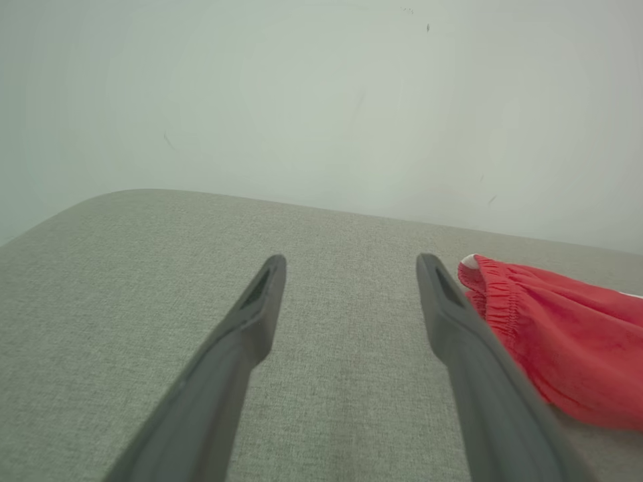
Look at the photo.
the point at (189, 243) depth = 0.333 metres
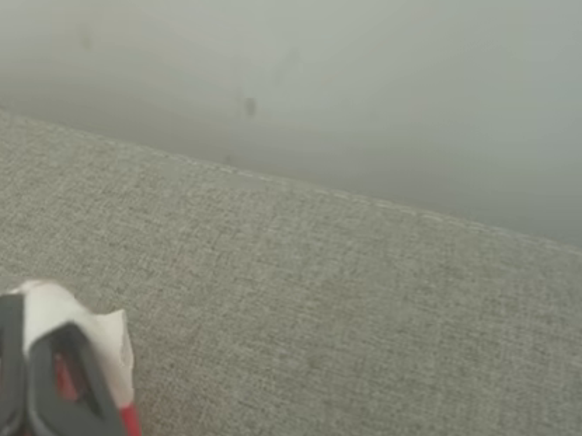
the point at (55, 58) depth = 0.371 metres
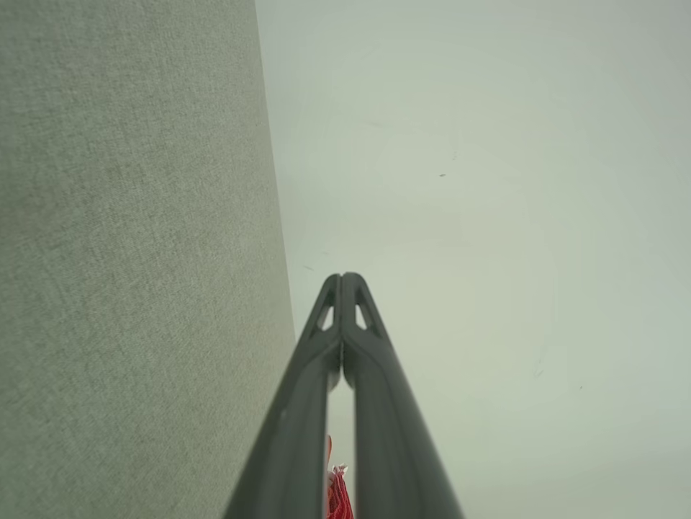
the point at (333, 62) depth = 0.483 metres
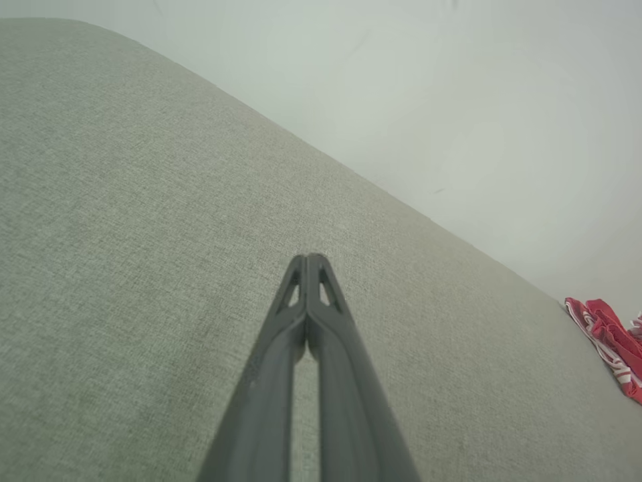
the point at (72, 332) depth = 0.136 metres
